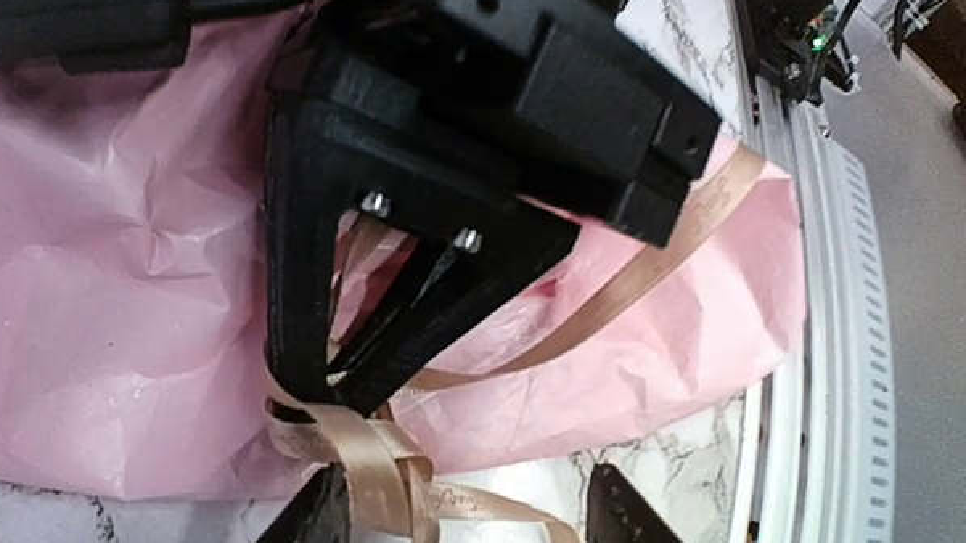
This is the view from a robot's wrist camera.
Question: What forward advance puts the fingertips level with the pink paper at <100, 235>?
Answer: Roughly 2.5 cm.

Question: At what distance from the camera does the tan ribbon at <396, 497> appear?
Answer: Roughly 10.9 cm.

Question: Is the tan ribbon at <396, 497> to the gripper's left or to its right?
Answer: Left.

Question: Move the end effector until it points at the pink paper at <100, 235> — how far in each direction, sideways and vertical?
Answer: 7.8 cm left and 4.1 cm up.

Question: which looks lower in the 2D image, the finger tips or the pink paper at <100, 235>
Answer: The finger tips.

